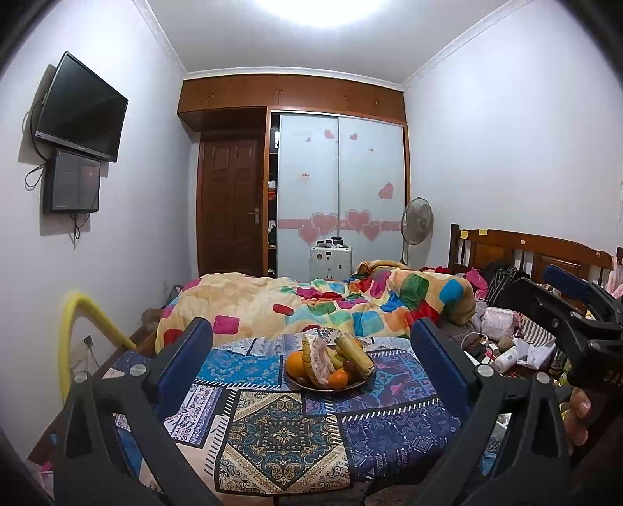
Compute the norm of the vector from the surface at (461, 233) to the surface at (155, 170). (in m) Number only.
2.66
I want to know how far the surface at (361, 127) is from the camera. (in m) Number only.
2.30
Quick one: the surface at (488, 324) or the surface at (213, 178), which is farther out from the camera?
surface at (213, 178)
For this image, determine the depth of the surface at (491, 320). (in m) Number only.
0.85
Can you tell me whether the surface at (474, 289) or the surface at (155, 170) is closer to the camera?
surface at (474, 289)
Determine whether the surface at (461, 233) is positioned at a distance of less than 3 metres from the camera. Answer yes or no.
yes
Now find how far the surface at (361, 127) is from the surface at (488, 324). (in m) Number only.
2.24
